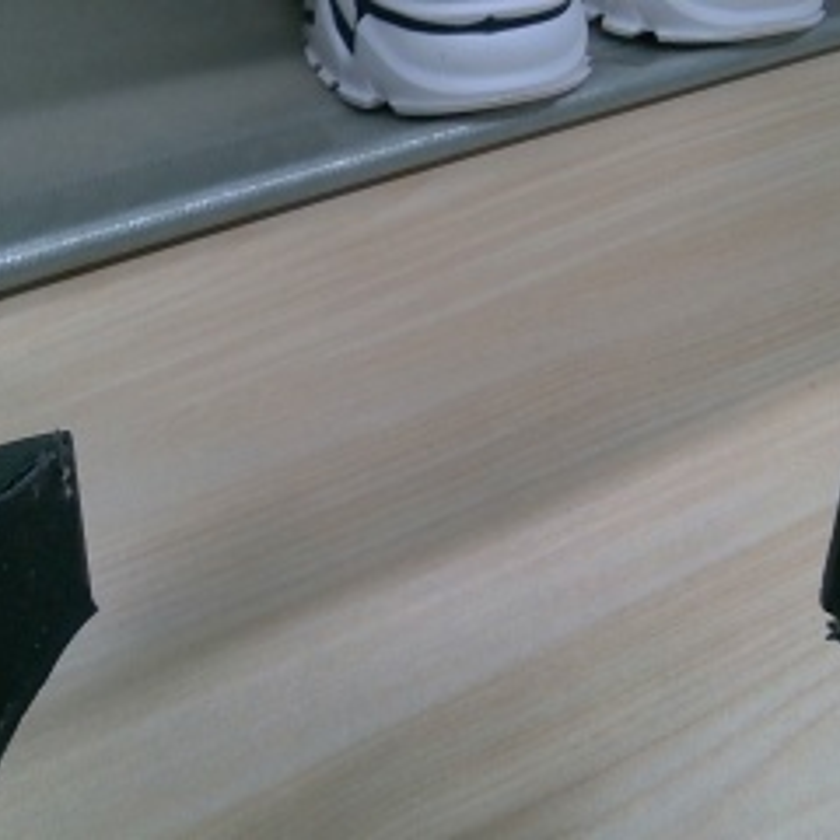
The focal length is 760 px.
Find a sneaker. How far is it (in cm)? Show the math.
Location: (425, 57)
Endpoints: (309, 57), (586, 57)
Size in pixels = 586 - 309 = 277 px
Real size: about 8.2 cm
Distance = focal length * real size / size in pixels = 760 * 8.2 / 277 = 22.5 cm
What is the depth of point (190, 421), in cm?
16.9
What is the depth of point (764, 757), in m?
0.136
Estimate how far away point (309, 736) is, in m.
0.134
